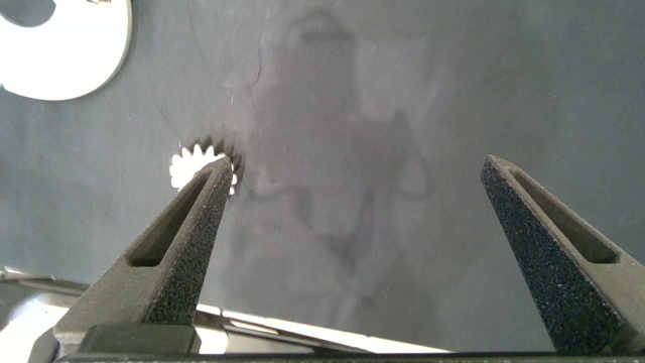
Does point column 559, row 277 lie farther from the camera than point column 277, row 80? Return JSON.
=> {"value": false}
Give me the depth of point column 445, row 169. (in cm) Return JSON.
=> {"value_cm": 28.6}
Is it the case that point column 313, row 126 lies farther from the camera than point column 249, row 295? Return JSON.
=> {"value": false}
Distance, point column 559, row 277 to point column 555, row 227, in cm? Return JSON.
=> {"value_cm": 1.3}
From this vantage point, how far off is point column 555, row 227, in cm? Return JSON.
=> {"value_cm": 8.6}
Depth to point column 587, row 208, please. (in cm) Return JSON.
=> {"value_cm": 30.6}
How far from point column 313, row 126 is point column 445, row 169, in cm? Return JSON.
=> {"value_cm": 12.1}
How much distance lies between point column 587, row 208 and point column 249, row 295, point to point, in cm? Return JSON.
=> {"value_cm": 33.9}
